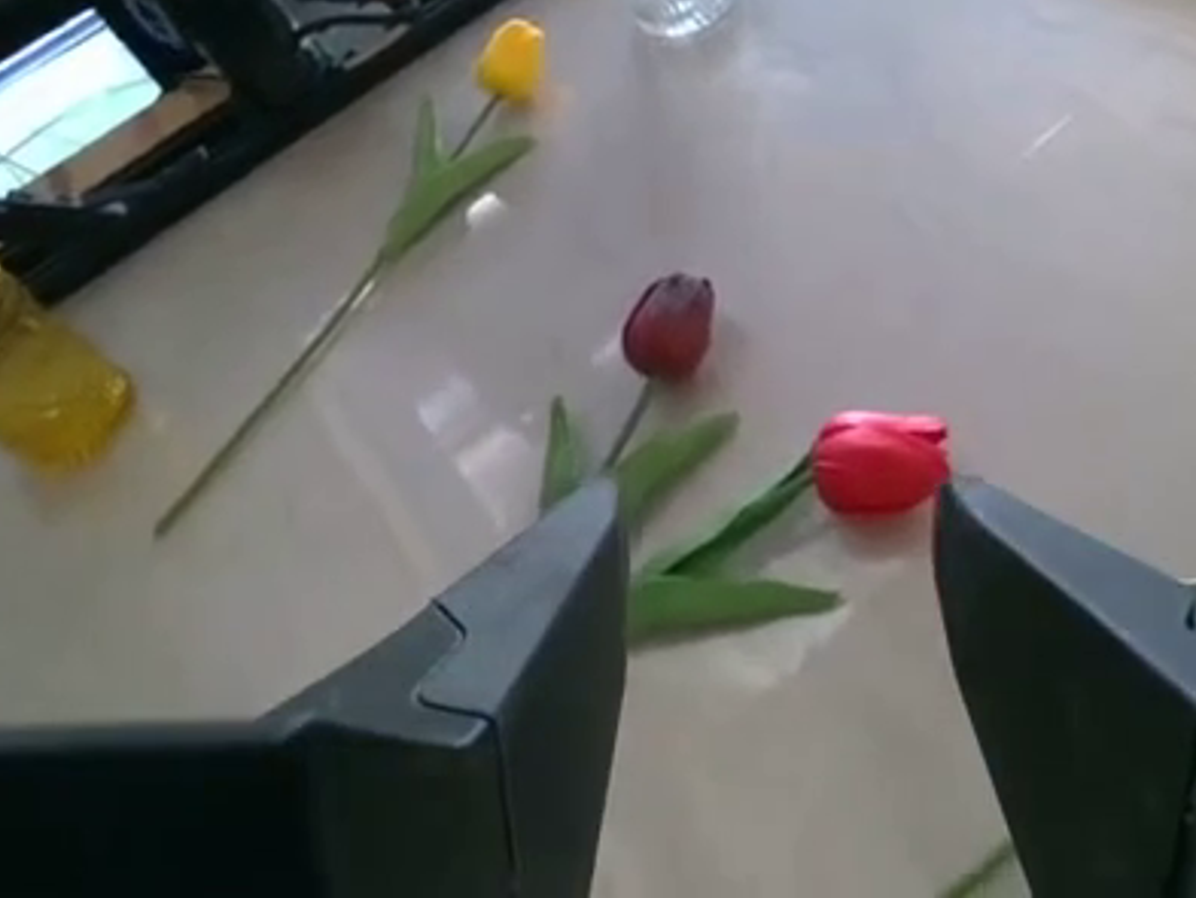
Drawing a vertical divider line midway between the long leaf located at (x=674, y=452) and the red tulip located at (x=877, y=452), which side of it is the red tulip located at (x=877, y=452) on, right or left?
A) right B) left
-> A
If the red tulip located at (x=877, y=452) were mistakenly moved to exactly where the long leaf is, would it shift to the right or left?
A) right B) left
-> B
